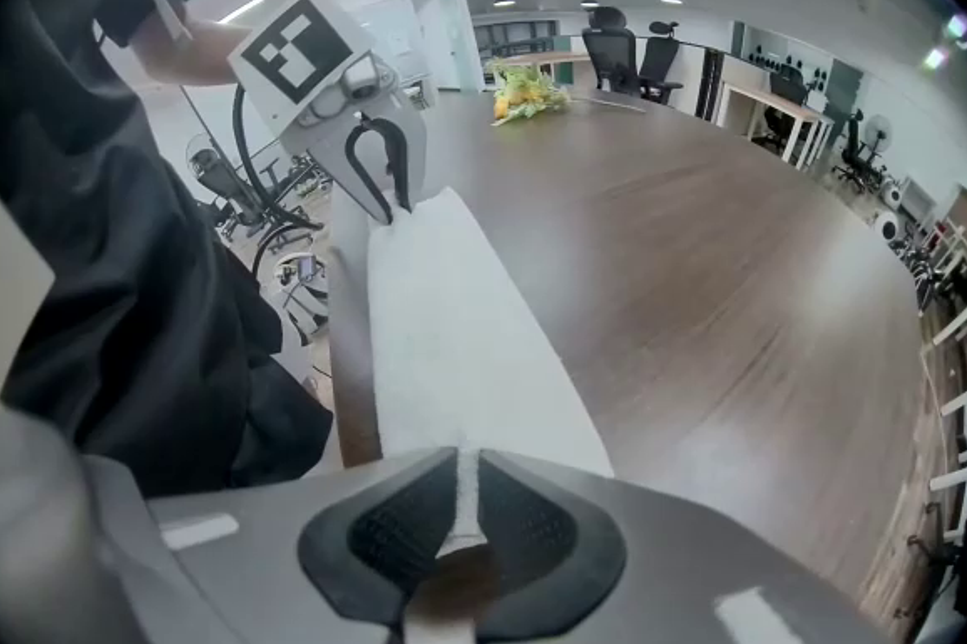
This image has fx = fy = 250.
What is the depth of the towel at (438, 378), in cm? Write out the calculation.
Actual size ~ 11.1 cm
Edge pixels: (377, 410), (539, 326)
Apparent size = sqrt((539 - 377)**2 + (410 - 326)**2) = 182 px
Depth = focal length * actual size / apparent size = 250 * 11.1 / 182 = 15.2 cm
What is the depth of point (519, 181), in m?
0.261
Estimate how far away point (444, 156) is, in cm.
35.5
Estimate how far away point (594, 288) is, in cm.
16.2
